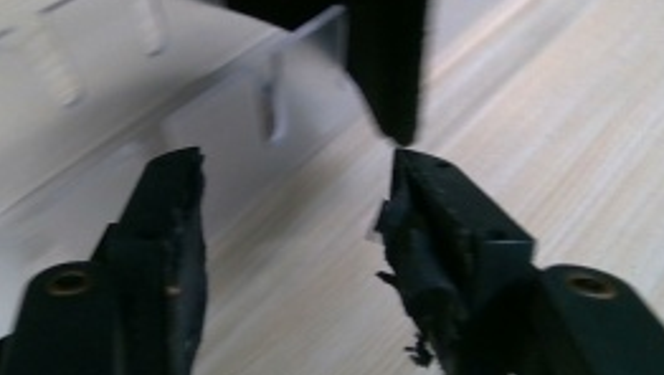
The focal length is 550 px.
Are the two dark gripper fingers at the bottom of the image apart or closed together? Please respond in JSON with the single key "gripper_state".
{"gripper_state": "apart"}
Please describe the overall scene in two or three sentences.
Two dark gripper fingers extend into the view from the lower left and lower right, and the right one has a ragged, worn-looking inner edge. Beyond them lies a pale surface with a wood-like grain, with a whitish, ridged or slotted object at the upper left. A dark, tapered object projects downward from the top of the image, and the view is somewhat blurred.
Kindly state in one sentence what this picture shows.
The picture shows a close, blurred view of two dark gripper fingers in front of a pale wood-grained surface, a whitish ridged object and a dark tapered object.
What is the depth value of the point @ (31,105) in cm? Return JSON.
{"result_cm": 17.7}
